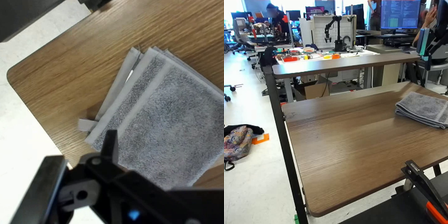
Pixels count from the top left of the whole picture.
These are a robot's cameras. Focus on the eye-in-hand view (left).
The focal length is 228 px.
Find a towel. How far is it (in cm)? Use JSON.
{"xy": [176, 118], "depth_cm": 30.1}
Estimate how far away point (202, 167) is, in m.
0.311
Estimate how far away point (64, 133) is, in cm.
36.8
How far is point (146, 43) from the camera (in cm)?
30.2
